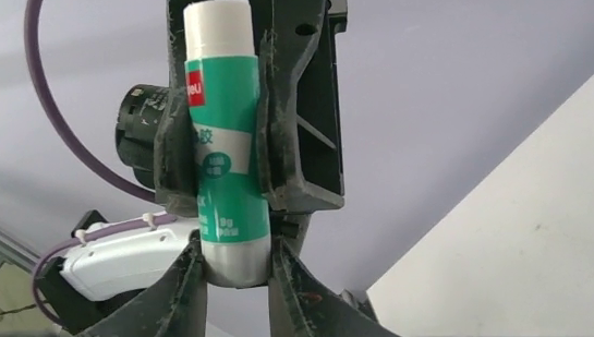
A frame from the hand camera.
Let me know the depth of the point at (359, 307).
812 mm
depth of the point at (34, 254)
781 mm
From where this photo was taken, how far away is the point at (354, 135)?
777 mm
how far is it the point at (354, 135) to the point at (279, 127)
657 mm
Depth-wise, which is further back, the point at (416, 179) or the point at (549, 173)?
the point at (416, 179)
